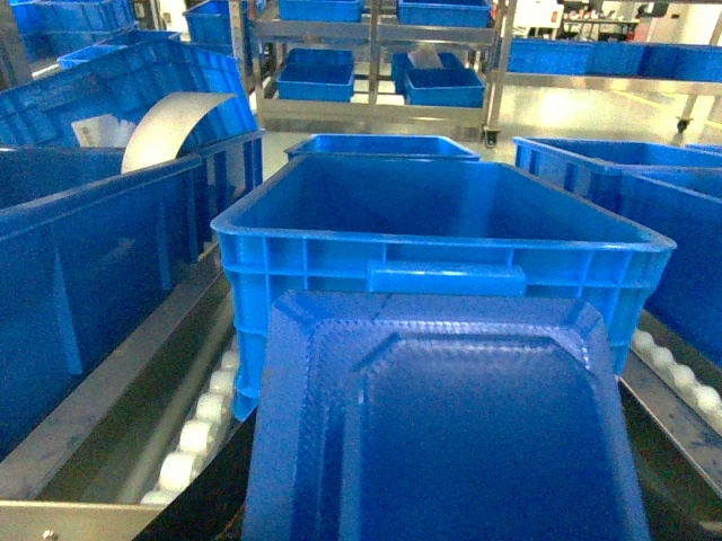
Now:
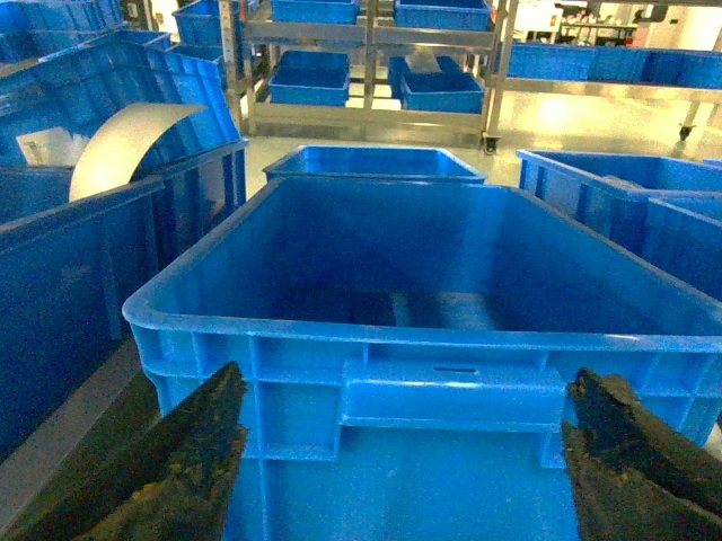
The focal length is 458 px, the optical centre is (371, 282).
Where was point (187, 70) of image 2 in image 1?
[214, 65]
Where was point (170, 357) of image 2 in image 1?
[243, 259]
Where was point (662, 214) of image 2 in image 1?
[633, 184]
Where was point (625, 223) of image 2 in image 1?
[604, 195]
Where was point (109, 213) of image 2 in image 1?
[162, 182]
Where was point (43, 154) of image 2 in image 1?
[94, 138]
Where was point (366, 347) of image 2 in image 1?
[384, 248]
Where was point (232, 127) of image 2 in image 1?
[251, 117]
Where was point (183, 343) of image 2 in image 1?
[254, 245]
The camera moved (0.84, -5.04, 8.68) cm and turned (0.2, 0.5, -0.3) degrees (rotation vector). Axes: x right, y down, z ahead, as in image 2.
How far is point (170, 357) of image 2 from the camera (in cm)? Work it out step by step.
Same point in image 1: (243, 259)
Lens distortion: small
With the camera's turn undone = (243, 259) rotated by (-0.2, -0.5, 0.3) degrees = (239, 260)
Parallax in y = 260 - 357 = -97 px
Pixels from centre = 260 - 282 = -22 px
Depth = (focal length * move down - pixels from centre * move ahead) / parallax = (458 * (-5.04) - (-22) * 8.68) / (-97) = (-2308.32 - (-190.96)) / (-97) = -2117.36 / (-97) = 21.8 cm
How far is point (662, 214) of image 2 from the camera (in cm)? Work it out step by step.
Same point in image 1: (633, 184)
Lens distortion: small
With the camera's turn undone = (633, 184) rotated by (-0.2, -0.5, 0.3) degrees = (628, 188)
Parallax in x = 628 - 662 = -34 px
Pixels from centre = 628 - 371 = 257 px
Depth = (focal length * move right - pixels from centre * move ahead) / parallax = (458 * 0.84 - 257 * 8.68) / (-34) = (384.72 - 2230.76) / (-34) = -1846.04 / (-34) = 54.3 cm
